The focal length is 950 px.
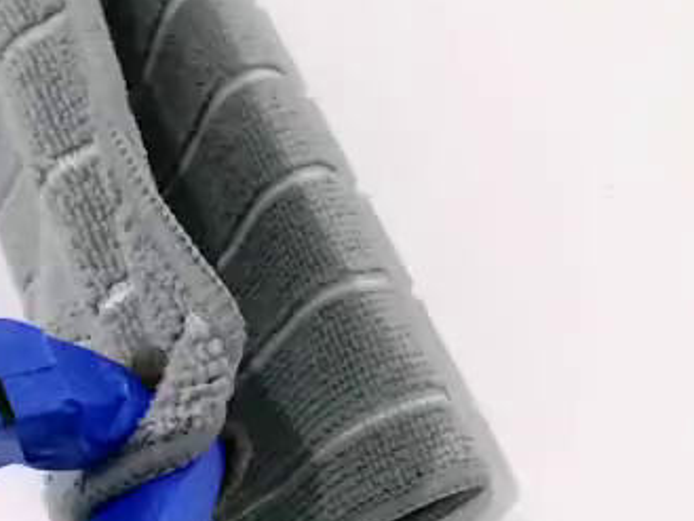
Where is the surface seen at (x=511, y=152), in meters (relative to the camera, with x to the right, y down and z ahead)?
(0.028, -0.018, 0.168)

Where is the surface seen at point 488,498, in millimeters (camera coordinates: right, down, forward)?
(26, 43, 172)

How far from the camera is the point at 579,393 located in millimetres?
164

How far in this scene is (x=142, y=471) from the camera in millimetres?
121

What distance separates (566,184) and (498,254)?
0.055 ft

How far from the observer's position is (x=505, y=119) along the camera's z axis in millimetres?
169

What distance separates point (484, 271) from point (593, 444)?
0.035 metres

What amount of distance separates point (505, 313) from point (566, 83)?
4.0 centimetres

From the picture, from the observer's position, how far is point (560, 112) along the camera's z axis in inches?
6.40

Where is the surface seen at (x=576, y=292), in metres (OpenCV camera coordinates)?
(0.038, 0.005, 0.162)

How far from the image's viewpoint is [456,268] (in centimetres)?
17.5

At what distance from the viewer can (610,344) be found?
160 millimetres

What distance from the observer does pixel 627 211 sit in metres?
0.157

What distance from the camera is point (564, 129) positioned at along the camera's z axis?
0.162 m

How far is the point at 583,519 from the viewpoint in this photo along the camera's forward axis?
16.3cm

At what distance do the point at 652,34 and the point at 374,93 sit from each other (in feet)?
0.171
